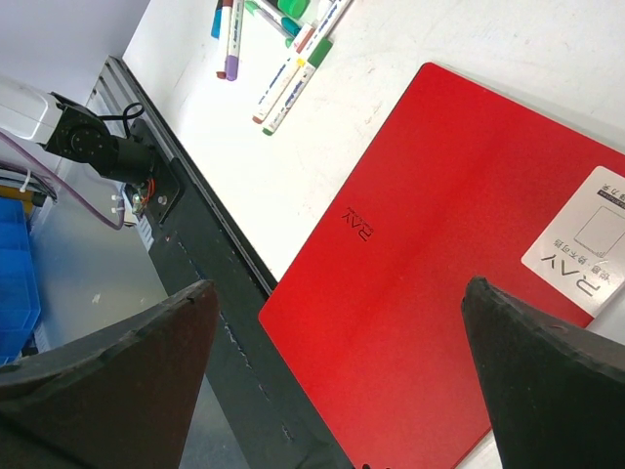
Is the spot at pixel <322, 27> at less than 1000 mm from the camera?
yes
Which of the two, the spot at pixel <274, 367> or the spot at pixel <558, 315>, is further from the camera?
the spot at pixel <274, 367>
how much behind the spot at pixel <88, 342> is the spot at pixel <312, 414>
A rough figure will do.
303 mm
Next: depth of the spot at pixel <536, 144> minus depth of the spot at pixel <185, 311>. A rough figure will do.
171 mm
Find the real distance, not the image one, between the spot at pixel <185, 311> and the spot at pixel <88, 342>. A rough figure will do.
30 mm
